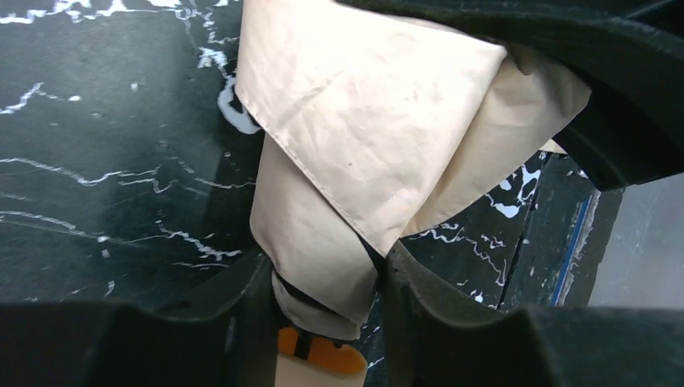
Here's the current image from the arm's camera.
pixel (415, 338) depth value (cm): 8.3
estimated depth of pixel (18, 228) (cm): 11.0
sensor-to-pixel (331, 246) distance (cm): 11.0
